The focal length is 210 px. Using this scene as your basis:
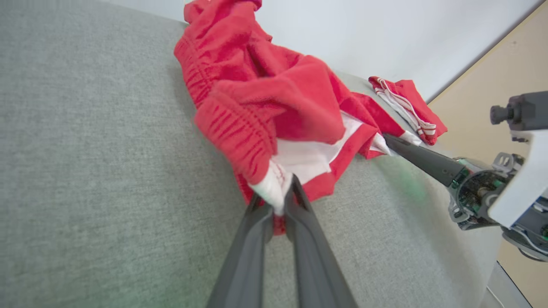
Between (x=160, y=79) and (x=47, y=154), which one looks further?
(x=160, y=79)

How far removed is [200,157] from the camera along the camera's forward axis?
135 millimetres

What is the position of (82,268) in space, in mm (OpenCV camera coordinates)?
(-77, 43, 81)

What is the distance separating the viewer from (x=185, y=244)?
0.339ft

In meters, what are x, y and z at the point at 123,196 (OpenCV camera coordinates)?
(-0.075, 0.017, 0.102)

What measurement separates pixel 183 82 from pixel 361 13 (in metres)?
0.64

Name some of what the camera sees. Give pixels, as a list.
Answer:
- garment [274, 102]

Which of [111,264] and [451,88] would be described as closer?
[111,264]

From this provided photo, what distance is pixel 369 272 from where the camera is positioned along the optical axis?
152 millimetres

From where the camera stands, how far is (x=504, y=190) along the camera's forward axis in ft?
0.51

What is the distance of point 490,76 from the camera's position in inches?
40.72

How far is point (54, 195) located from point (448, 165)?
0.27 m

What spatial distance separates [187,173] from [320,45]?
629mm

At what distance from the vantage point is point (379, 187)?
216mm

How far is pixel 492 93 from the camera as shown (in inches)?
40.81

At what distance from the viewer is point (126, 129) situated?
123mm

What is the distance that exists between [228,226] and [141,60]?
0.15 metres
